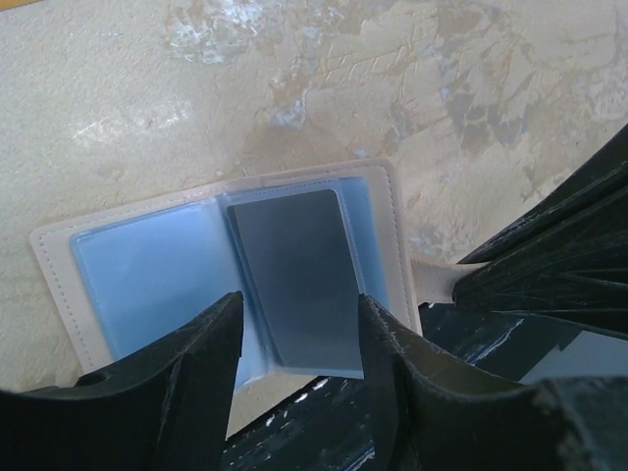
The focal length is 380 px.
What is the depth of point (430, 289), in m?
0.147
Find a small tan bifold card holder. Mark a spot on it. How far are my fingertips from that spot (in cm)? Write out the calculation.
Where the fingertips would meet: at (299, 302), depth ≈ 14.8 cm
Small tan bifold card holder: at (308, 239), depth ≈ 15.8 cm
Ahead = object depth - fingertip depth = 15.8 - 14.8 = 1.0 cm
Right of the fingertips ≈ 0.3 cm
Down from the fingertips ≈ -2.4 cm
Distance = √(ahead² + right² + down²) = √(1.0² + 0.3² + (-2.4)²) = 2.6 cm
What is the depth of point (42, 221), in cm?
14.6
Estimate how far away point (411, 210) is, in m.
0.239
